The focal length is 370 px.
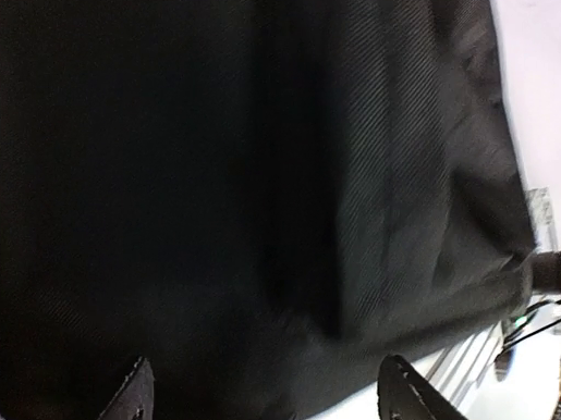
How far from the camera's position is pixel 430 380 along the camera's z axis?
1.042ft

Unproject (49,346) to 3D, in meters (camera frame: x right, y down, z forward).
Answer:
(-0.080, 0.049, 0.107)

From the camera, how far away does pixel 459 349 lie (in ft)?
1.15

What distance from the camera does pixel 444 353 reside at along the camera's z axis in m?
0.34

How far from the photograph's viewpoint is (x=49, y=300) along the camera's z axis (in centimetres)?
10.8

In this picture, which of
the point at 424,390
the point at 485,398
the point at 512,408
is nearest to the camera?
the point at 424,390

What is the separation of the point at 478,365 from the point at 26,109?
1.551 feet

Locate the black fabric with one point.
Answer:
(204, 171)

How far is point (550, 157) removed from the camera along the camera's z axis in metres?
0.51

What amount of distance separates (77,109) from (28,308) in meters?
0.07

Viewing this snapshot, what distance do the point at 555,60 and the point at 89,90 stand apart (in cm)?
62.4

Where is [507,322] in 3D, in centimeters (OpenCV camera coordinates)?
(30.1, 15.4, 41.8)

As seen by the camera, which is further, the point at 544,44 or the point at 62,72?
the point at 544,44

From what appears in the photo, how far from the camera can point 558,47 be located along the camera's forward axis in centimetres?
42.5

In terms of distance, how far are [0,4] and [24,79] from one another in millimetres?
34

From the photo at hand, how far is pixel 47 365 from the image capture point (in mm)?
105

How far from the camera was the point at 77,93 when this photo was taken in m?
0.12

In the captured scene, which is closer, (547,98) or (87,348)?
(87,348)
